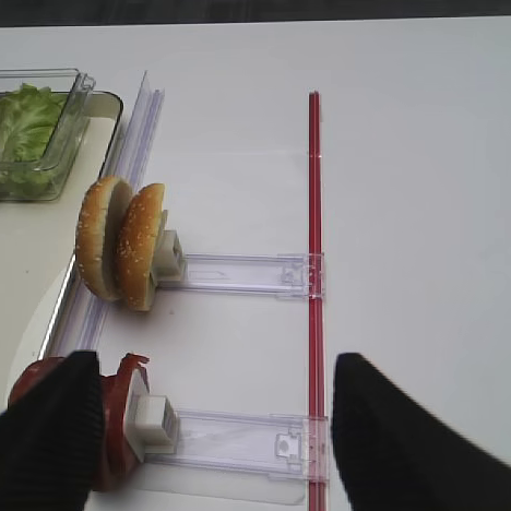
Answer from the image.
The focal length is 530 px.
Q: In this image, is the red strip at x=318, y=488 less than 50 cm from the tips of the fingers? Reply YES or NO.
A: YES
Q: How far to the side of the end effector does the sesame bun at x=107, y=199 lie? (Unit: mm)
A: 71 mm left, more or less.
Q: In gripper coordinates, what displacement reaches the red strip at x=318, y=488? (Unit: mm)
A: You'd move 60 mm right, 176 mm down and 143 mm forward.
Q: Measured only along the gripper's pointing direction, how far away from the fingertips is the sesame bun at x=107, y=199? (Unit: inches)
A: Still 9.3 in.
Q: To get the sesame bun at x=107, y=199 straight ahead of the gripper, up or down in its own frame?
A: Shift down.
